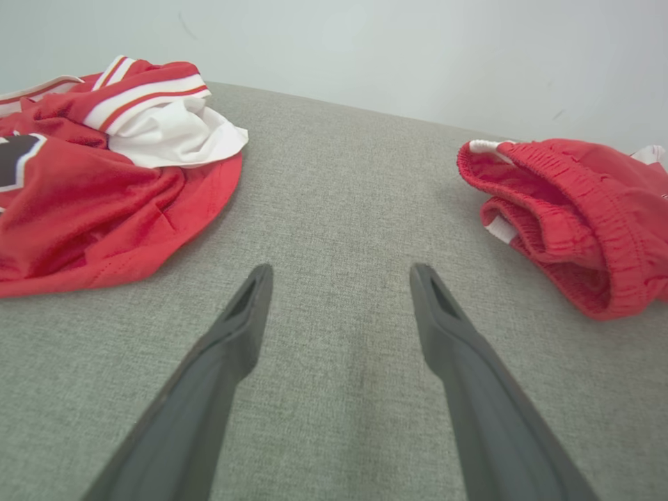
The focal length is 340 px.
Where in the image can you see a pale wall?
(447, 56)

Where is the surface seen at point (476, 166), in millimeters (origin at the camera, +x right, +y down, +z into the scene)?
(96, -56, 224)

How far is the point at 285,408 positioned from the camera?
0.451 ft

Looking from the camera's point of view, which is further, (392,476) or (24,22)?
(24,22)

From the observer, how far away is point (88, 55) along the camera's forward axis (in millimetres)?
545

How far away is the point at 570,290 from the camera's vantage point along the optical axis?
0.608ft

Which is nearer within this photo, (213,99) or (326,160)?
(326,160)

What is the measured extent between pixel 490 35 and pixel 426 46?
8.8 centimetres

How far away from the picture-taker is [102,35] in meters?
0.525

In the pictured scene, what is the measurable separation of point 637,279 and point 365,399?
14.3cm

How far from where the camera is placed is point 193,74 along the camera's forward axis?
256 millimetres

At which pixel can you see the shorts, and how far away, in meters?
(587, 223), 0.166 meters

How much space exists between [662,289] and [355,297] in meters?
0.154

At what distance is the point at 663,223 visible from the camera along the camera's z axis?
0.161m

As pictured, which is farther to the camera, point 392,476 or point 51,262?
point 51,262

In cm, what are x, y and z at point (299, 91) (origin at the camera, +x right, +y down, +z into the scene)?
(-5.4, -25.5, 54.6)

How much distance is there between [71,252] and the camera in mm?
162

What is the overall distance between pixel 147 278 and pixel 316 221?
100 mm

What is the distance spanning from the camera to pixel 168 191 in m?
0.205
